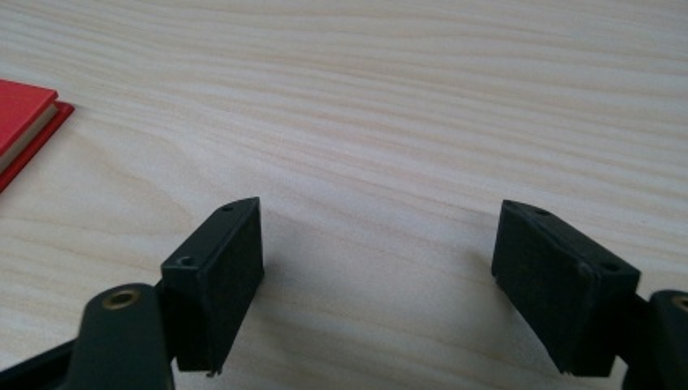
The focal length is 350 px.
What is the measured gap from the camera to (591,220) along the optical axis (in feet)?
0.371

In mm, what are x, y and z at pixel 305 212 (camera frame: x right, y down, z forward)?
(-12, 6, 114)

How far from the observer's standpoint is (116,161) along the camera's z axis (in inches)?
4.89

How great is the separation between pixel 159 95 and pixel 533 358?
6.17 inches

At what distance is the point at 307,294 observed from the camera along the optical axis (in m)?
0.101

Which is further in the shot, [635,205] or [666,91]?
[666,91]

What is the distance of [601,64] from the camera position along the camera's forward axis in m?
0.151

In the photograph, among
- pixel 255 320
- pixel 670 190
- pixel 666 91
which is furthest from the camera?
pixel 666 91

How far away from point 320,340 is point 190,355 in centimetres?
3.9

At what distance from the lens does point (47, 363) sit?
5.6 cm

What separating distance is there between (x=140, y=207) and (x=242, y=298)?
61mm

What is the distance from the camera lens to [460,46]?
156 millimetres

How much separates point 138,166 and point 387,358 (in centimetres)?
10.3

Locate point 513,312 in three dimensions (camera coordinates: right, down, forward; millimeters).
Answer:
(48, 33, 98)

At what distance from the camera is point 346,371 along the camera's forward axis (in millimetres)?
91

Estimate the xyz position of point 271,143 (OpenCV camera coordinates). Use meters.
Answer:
(-0.026, -0.019, 0.129)

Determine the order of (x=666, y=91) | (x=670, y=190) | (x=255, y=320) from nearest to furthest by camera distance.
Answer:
(x=255, y=320) < (x=670, y=190) < (x=666, y=91)

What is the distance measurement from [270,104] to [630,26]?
0.170 m

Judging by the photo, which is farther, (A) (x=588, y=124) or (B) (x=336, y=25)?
(B) (x=336, y=25)

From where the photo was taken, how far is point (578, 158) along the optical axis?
0.411 ft

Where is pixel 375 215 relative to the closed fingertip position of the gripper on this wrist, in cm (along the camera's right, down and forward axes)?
(0.2, 0.0, 0.1)

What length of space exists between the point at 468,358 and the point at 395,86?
0.101 m

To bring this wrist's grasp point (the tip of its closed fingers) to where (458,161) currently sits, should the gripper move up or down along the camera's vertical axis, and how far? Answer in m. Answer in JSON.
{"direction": "up", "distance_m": 0.018}

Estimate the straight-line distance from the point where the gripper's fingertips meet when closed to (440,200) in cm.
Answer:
2.4

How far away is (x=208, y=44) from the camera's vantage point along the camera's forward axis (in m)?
0.157

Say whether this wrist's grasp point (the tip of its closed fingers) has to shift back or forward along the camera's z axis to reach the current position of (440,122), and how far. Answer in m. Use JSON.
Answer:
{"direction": "forward", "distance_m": 0.021}

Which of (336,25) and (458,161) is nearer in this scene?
(458,161)
